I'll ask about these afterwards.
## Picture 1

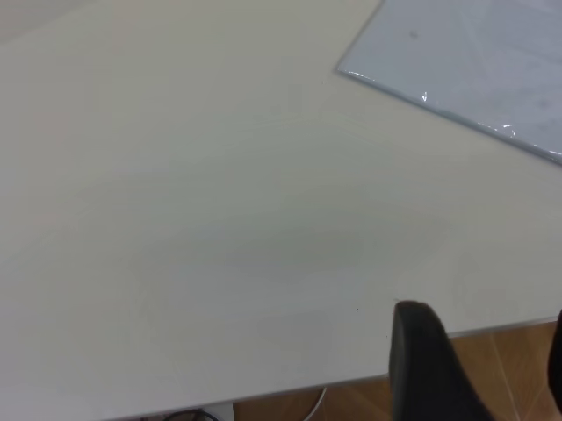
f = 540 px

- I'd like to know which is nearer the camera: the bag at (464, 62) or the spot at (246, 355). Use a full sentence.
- In the depth comparison of the bag at (464, 62) and the spot at (246, 355), the closer one is the spot at (246, 355).
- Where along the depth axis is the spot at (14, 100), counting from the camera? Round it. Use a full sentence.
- The estimated depth of the spot at (14, 100) from the camera is 59 cm.
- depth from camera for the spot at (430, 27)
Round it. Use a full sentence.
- The spot at (430, 27) lies at roughly 60 cm from the camera.
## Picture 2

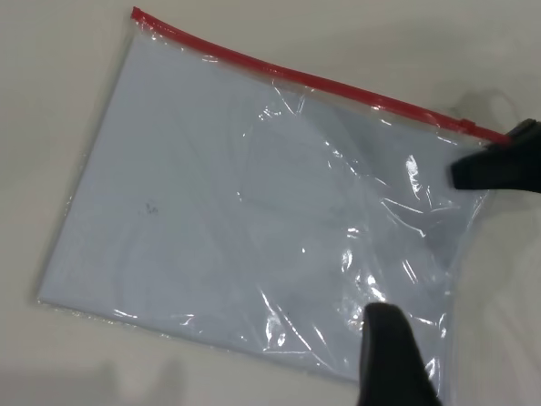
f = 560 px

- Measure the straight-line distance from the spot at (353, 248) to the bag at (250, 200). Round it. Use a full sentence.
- The actual distance between the spot at (353, 248) and the bag at (250, 200) is close to 9 cm.
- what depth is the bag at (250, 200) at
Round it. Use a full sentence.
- Along the camera's viewing axis, the bag at (250, 200) is 42 cm out.
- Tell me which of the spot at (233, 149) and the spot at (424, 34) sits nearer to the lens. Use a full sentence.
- Between the spot at (233, 149) and the spot at (424, 34), the one more in the foreground is the spot at (233, 149).
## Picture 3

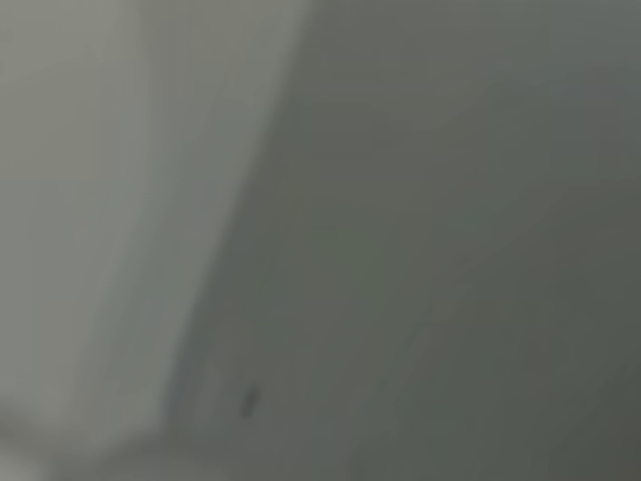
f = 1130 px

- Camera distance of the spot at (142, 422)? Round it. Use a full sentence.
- The spot at (142, 422) is at a depth of 20 cm.
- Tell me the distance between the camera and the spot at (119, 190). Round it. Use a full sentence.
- In this image, the depth of the spot at (119, 190) is roughly 20 cm.
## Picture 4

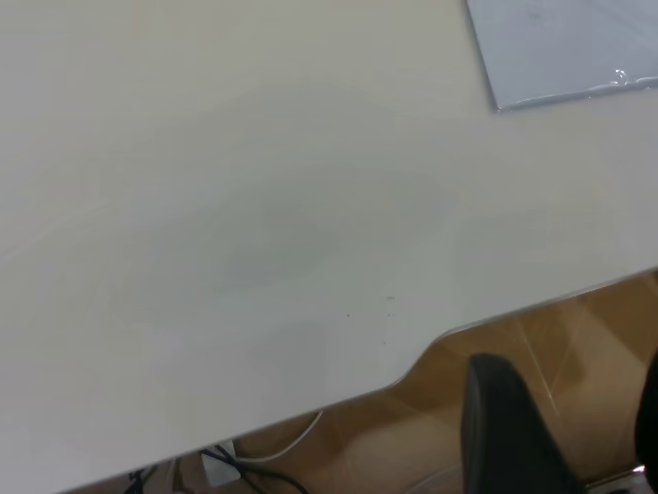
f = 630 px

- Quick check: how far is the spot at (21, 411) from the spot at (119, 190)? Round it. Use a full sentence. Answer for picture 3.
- The spot at (21, 411) and the spot at (119, 190) are 4 cm apart.
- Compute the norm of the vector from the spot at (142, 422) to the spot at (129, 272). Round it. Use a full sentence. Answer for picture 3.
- The distance separating the spot at (142, 422) and the spot at (129, 272) is roughly 3 cm.
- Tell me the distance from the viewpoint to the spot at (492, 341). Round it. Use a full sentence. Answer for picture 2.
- Relative to the camera, the spot at (492, 341) sits at a depth of 43 cm.
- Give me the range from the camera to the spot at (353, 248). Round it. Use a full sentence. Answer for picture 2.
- The camera is separated from the spot at (353, 248) by 43 cm.
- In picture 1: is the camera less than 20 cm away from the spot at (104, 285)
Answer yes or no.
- no
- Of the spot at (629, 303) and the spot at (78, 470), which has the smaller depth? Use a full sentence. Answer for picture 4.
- From the camera's viewpoint, the closer of the spot at (629, 303) and the spot at (78, 470) is the spot at (78, 470).
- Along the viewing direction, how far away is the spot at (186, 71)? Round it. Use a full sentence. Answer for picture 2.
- The camera sees the spot at (186, 71) at a depth of 42 cm.
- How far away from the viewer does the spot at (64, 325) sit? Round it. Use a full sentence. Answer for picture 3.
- The camera's distance to the spot at (64, 325) comes out to 20 cm.
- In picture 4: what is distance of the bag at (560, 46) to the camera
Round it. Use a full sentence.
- The z-distance from the camera to the bag at (560, 46) is 53 cm.
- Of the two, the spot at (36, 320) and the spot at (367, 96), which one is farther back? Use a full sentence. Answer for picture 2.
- In terms of distance to the camera, between the spot at (36, 320) and the spot at (367, 96) the larger belongs to the spot at (367, 96).
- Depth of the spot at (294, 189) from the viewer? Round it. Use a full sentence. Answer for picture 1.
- The depth of the spot at (294, 189) is 53 cm.
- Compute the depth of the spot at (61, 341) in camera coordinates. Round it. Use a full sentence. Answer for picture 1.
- In camera coordinates, the spot at (61, 341) has a depth of 47 cm.
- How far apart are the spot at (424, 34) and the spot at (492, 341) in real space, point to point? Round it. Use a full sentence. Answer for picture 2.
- The distance separating the spot at (424, 34) and the spot at (492, 341) is roughly 26 cm.
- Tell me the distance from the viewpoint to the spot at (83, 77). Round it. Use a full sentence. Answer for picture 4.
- The z-distance from the camera to the spot at (83, 77) is 53 cm.
